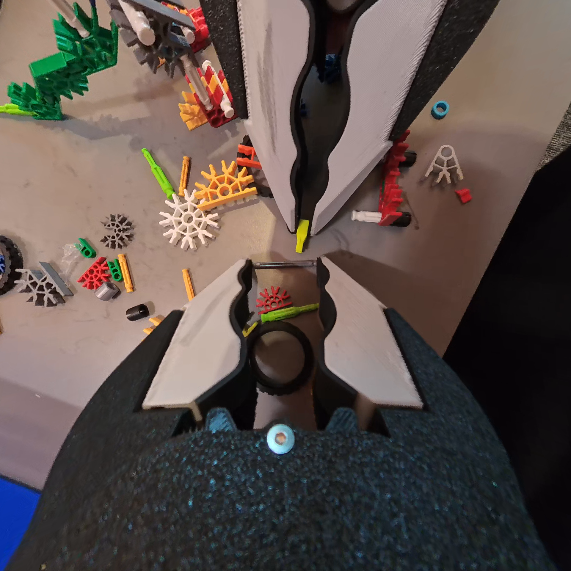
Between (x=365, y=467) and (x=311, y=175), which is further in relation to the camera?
(x=311, y=175)

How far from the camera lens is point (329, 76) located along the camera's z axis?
153 mm

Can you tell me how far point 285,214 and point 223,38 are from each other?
0.074m

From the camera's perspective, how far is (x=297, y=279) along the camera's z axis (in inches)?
6.05

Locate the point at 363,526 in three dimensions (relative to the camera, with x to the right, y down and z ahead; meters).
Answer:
(0.013, 0.040, 0.040)

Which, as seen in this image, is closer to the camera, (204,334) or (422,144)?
(204,334)

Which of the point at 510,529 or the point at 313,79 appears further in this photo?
the point at 313,79

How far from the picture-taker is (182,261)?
15.7 cm

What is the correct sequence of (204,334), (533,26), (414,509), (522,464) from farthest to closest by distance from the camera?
(533,26)
(522,464)
(204,334)
(414,509)

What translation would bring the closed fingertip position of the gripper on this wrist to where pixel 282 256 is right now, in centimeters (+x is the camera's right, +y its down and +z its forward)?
(-0.2, -0.3, 0.3)

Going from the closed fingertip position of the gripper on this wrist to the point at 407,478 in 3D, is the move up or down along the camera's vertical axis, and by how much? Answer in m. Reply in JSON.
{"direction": "down", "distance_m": 0.052}

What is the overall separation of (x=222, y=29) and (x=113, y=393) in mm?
123

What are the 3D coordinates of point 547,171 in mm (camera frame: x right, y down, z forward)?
(166, -72, 151)

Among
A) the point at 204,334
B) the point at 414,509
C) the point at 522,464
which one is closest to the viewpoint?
the point at 414,509

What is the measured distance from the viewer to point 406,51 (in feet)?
0.257

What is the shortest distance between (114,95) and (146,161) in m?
0.051

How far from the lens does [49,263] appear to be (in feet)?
0.527

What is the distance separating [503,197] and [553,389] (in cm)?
11.0

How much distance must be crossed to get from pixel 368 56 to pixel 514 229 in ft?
0.459

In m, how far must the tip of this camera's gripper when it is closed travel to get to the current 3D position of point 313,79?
0.120

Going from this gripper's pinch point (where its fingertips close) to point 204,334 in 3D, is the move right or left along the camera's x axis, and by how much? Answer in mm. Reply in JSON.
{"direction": "left", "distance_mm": 28}

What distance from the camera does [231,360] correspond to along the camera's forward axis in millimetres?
73

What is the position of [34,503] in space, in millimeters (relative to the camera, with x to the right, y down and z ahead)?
(-154, 134, 147)

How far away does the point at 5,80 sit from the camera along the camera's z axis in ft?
0.543

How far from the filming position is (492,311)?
14.1cm

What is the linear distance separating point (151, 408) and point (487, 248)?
0.623ft

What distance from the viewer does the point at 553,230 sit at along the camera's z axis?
13.1 centimetres
